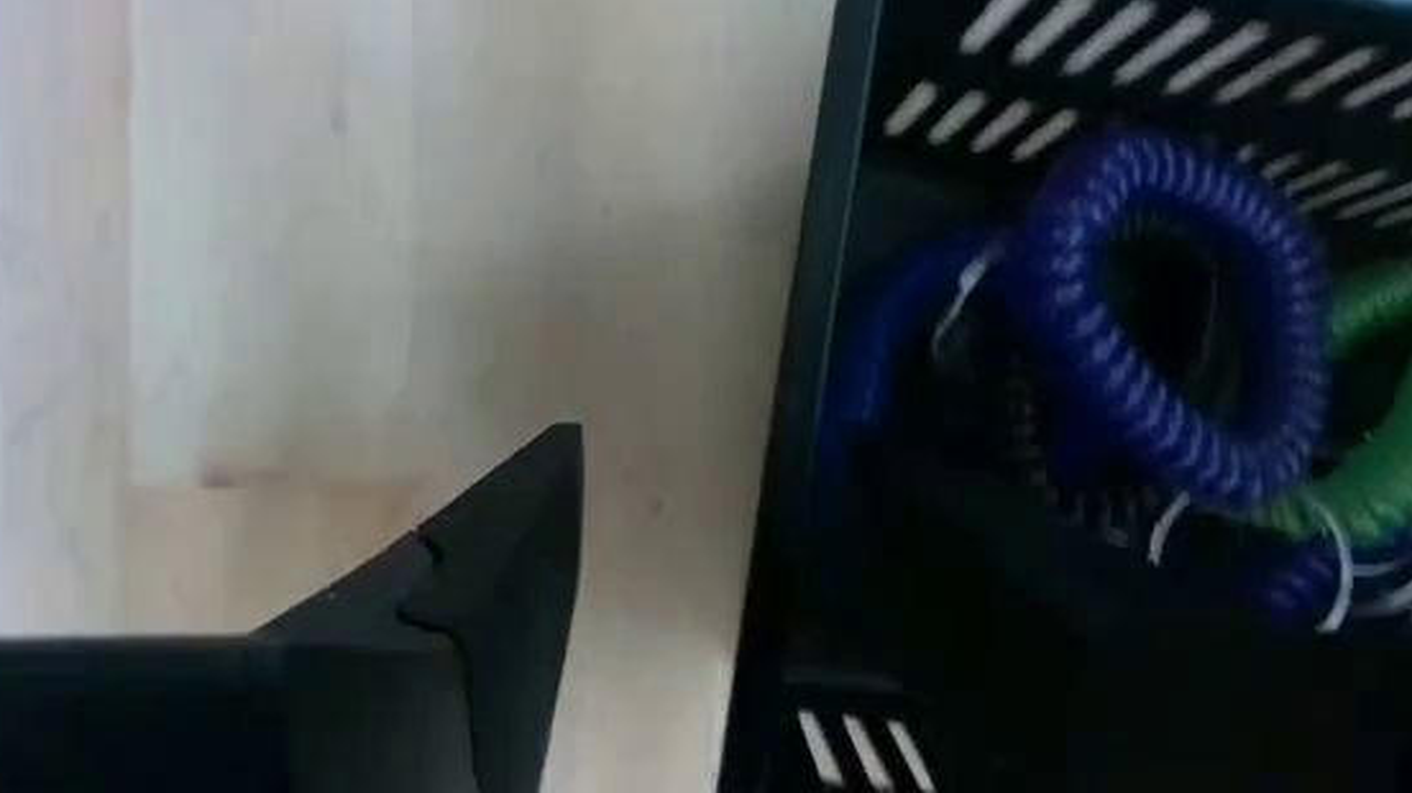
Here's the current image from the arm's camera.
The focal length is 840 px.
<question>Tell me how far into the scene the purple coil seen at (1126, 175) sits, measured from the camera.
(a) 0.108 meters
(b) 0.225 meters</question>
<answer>a</answer>
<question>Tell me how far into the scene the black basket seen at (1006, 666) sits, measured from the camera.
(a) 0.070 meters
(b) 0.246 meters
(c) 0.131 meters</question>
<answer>a</answer>
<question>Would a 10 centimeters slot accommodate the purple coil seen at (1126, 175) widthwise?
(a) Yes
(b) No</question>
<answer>a</answer>
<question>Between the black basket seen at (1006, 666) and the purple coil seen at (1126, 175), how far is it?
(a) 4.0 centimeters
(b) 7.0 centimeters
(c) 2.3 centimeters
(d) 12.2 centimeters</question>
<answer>b</answer>
